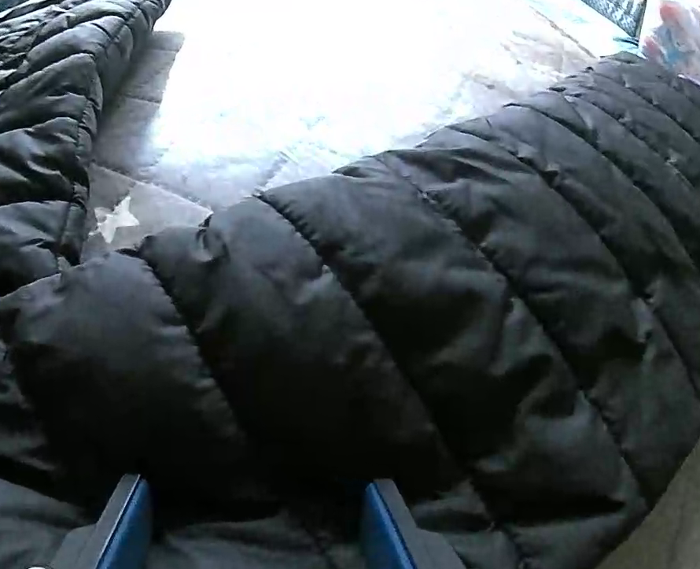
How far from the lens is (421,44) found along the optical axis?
25.3cm

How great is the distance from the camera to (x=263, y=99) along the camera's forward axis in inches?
8.35

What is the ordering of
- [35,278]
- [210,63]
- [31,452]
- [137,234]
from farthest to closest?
1. [210,63]
2. [137,234]
3. [35,278]
4. [31,452]

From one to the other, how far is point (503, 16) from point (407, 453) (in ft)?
1.027

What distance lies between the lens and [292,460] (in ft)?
0.337

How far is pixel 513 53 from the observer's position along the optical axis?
26.0 cm

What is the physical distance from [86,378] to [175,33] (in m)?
0.244

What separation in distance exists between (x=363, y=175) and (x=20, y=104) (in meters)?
0.153

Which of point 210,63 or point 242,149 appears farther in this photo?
point 210,63

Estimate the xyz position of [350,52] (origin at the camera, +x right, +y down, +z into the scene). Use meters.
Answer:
(0.005, -0.125, 0.241)

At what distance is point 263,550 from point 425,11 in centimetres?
31.4

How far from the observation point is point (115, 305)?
0.330 ft

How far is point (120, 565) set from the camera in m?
0.073

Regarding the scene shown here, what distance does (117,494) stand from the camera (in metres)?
0.087

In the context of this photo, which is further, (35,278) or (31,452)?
(35,278)

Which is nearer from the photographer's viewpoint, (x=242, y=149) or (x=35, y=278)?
(x=35, y=278)

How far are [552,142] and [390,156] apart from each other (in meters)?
0.062

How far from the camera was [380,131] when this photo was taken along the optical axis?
202mm

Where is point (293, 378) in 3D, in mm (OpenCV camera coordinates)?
(-12, 20, 102)

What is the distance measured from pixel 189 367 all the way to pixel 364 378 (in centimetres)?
3.8

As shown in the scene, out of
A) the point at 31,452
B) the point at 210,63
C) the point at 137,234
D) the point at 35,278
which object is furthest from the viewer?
the point at 210,63

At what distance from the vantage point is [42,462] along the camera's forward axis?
0.088 meters

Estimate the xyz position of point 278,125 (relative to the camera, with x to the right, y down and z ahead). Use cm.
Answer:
(-2.8, -6.9, 20.1)
